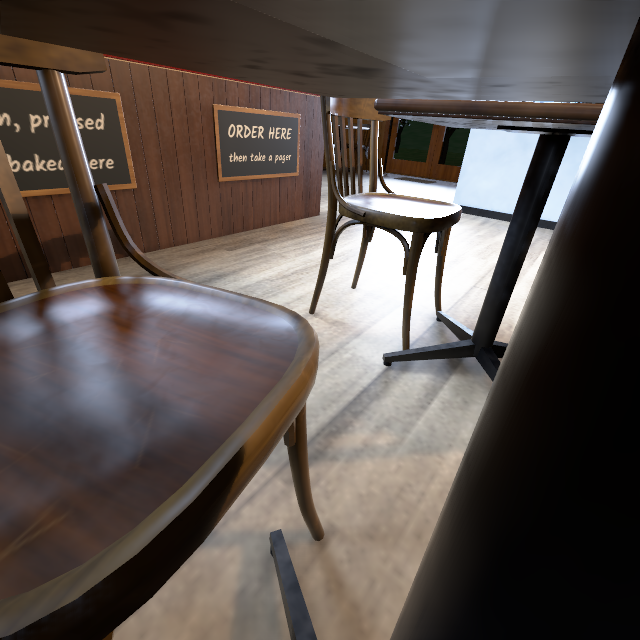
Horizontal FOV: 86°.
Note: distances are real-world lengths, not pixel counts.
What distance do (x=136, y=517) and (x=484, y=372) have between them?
114.8 cm

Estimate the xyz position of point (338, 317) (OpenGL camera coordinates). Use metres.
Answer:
(0.077, 0.010, -1.414)

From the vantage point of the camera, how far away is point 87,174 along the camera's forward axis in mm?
475

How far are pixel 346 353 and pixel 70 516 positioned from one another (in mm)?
1008

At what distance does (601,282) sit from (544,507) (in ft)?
0.14

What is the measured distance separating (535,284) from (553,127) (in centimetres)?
89.6

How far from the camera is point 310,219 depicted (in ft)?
9.48

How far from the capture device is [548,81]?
21.2cm

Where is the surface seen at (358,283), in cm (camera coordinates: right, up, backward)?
(19.6, 18.6, -174.4)

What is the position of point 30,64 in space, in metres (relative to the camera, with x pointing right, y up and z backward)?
(-0.347, 0.306, -0.410)

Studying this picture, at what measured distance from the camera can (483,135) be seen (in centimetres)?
322.5

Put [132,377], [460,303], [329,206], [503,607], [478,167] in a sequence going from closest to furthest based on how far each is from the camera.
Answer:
[503,607], [132,377], [329,206], [460,303], [478,167]

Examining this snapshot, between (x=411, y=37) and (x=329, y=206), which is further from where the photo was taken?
(x=329, y=206)

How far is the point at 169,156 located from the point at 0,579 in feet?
6.74

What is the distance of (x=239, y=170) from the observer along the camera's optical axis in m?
2.21

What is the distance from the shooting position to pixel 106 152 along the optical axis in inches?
62.80

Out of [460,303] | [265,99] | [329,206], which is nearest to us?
[329,206]

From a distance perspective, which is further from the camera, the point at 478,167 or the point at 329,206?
the point at 478,167

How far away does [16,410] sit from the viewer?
0.946ft

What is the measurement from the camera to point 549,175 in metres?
0.86

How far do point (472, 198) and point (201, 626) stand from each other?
3817 mm

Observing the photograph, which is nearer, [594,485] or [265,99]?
[594,485]

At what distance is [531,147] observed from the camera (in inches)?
119.55
